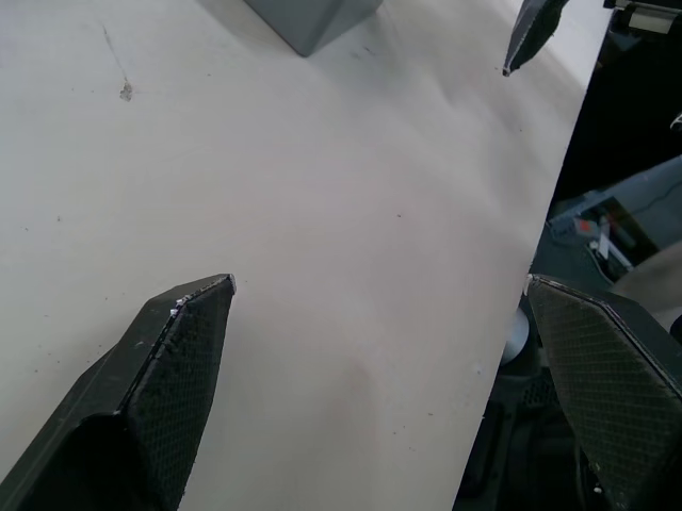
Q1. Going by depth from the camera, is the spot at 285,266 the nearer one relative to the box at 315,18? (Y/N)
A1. Y

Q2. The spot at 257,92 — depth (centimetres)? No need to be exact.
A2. 16 centimetres

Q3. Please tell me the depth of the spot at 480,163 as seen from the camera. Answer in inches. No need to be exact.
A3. 9 inches

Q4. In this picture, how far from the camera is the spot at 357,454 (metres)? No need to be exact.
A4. 0.12 metres

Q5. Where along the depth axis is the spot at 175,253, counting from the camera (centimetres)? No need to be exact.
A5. 12 centimetres

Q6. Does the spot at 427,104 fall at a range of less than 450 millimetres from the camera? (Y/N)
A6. Y

